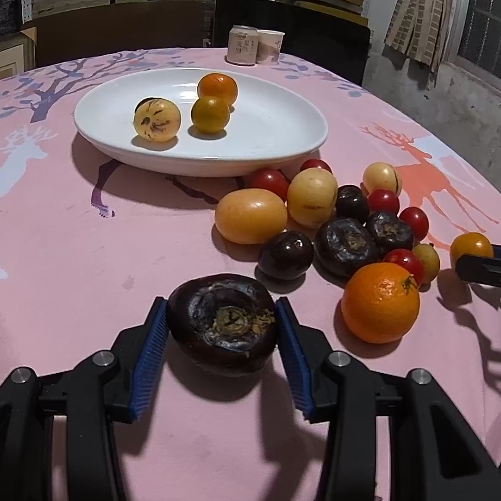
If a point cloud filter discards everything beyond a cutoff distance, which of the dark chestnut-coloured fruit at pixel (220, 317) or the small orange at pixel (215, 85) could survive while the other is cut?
The dark chestnut-coloured fruit.

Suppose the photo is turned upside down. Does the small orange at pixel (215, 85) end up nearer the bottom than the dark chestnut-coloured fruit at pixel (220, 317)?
Yes.

